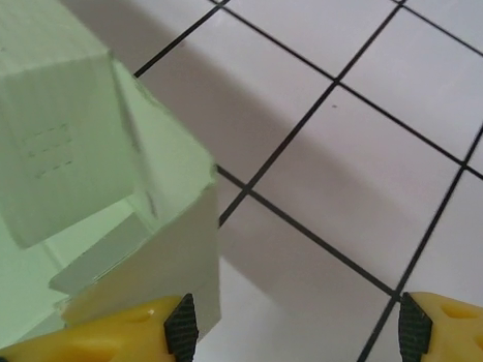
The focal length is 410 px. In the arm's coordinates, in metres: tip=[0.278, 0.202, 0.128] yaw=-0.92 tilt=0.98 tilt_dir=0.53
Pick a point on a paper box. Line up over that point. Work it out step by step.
Paper box: pixel (30, 120)
Going straight down, the gripper lands at: (253, 354)
Error right in the picture ≈ -0.066 m
Error up in the picture ≈ 0.043 m
Picture right, in the arm's axes = (cos(yaw), sin(yaw)) = (cos(-0.92), sin(-0.92)) = (0.606, -0.796)
Picture up, in the arm's axes = (-sin(yaw), cos(yaw)) = (0.796, 0.606)
Move = error right × picture right + error up × picture up = -0.066 × (0.606, -0.796) + 0.043 × (0.796, 0.606) = (-0.006, 0.079) m
Goal = tip + move = (0.278, 0.202) + (-0.006, 0.079) = (0.272, 0.281) m
Length of the move = √((-0.006)² + 0.079²) = 0.079 m
Already lined up (within 0.02 m)? 0.079 ≥ 0.02, so no
